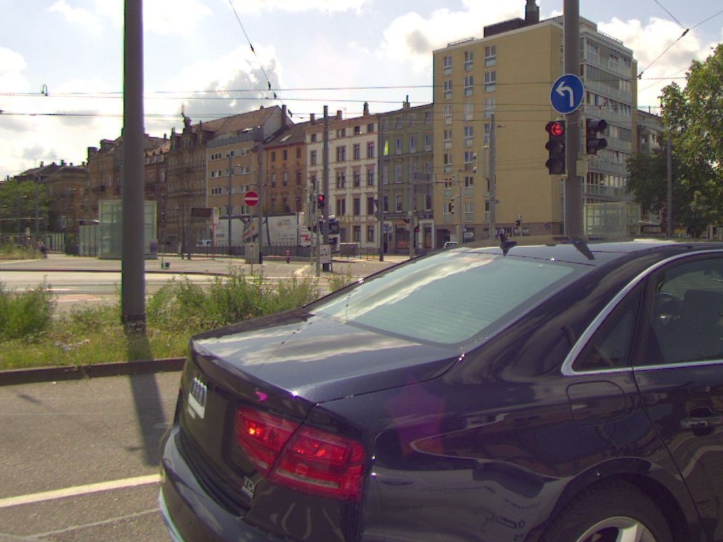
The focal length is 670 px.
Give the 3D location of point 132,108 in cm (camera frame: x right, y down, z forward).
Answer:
(-294, -203, 871)

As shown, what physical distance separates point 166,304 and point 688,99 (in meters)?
64.8

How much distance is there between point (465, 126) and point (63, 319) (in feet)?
223

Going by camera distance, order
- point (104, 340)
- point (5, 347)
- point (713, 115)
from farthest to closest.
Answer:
point (713, 115) > point (104, 340) > point (5, 347)

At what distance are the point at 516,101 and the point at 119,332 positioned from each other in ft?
217

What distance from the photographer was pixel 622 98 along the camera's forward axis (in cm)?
7430

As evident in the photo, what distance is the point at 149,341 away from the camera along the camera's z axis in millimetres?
7658

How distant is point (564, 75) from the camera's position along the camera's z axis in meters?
10.1

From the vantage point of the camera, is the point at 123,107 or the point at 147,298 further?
the point at 147,298

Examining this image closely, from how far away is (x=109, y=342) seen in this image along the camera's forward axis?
7.55 m

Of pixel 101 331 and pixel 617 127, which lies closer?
pixel 101 331

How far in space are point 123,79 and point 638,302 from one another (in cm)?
785

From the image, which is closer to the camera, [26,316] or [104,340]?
[104,340]

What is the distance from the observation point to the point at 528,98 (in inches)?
2651

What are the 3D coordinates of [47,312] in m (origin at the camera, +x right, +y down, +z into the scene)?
(-4.22, 0.52, 9.32)

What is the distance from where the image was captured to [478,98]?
236 feet

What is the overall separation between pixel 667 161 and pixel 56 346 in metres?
66.0

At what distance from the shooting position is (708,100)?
62866 mm

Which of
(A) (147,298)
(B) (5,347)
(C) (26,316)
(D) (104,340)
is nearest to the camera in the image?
(B) (5,347)

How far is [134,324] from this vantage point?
27.6ft

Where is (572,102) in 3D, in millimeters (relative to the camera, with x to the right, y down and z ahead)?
(3282, -2510, 10099)

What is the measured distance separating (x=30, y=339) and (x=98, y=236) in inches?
1828

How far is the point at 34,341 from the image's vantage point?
26.0ft
